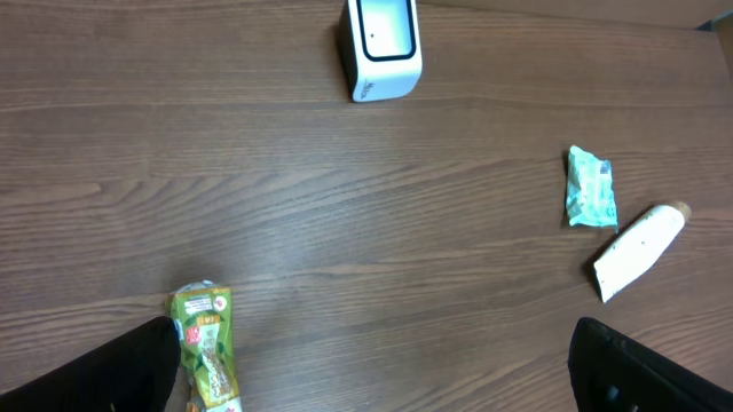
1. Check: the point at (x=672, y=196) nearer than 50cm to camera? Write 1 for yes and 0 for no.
0
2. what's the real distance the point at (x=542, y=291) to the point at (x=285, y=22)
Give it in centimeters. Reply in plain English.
They're about 51.6cm apart.
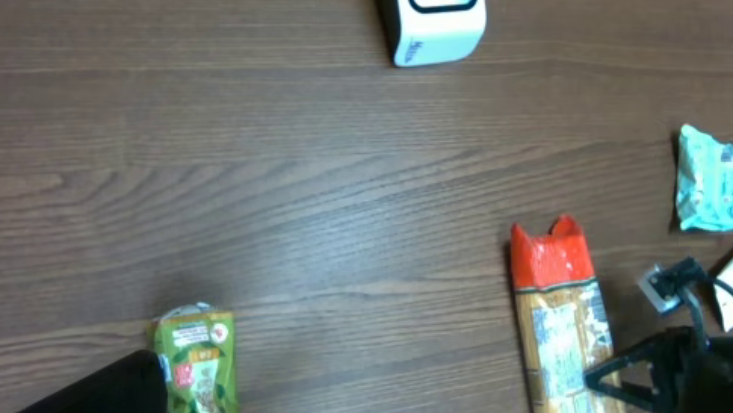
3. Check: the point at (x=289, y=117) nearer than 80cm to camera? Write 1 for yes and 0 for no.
1
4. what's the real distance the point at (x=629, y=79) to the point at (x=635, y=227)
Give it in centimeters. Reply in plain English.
They're about 18.3cm apart.
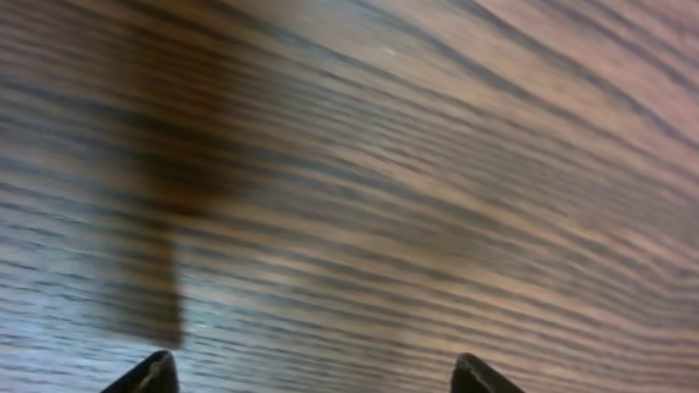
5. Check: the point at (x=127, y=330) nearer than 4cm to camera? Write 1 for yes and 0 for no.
0
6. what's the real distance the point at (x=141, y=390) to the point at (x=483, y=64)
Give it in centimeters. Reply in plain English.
They're about 9.1cm apart.
